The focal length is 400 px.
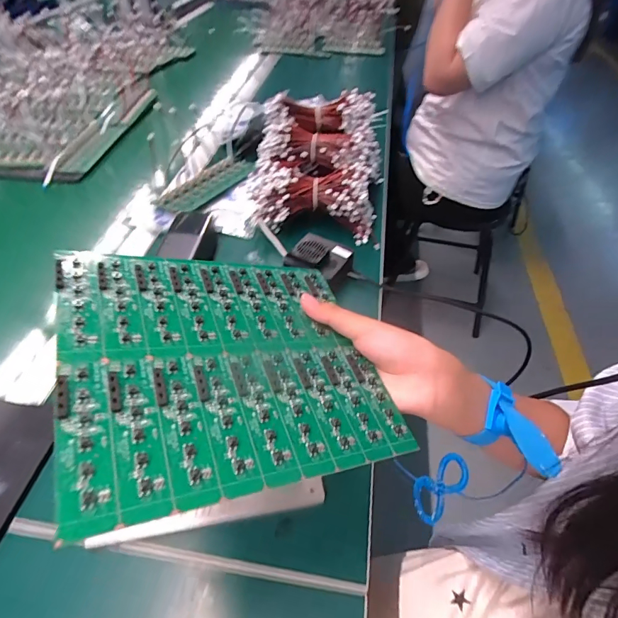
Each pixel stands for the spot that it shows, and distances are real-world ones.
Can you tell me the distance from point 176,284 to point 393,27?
4.554 feet

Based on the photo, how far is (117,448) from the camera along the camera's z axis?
186 millimetres

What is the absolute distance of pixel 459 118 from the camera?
3.074ft

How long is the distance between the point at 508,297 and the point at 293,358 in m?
1.707

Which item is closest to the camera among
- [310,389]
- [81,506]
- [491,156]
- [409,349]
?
[81,506]

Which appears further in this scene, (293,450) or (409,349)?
(409,349)

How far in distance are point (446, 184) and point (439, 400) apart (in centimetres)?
84.7

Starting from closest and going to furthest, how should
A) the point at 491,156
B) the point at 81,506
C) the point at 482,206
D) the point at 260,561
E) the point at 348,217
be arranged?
the point at 81,506, the point at 260,561, the point at 348,217, the point at 491,156, the point at 482,206

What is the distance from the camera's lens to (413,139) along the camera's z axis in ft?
3.439

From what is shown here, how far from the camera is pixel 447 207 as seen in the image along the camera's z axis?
1043mm

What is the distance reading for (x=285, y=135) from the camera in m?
0.609

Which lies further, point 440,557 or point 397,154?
point 397,154

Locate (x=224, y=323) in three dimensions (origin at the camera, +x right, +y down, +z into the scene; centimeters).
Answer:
(-5.6, 1.0, 26.6)

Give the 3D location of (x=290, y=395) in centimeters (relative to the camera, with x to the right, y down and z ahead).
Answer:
(-1.1, 5.3, 24.7)

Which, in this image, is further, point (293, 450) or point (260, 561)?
point (260, 561)

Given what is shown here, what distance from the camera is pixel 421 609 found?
0.435 metres

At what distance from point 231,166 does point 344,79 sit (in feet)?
2.280

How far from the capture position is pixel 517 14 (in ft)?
2.425

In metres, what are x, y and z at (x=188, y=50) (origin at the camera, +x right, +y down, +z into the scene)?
(-0.370, -0.791, 1.230)

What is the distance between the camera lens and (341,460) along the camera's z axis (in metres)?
0.230

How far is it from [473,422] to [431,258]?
1.291 m

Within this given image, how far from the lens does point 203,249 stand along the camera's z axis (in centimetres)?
56.3

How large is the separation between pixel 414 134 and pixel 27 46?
101.3 cm
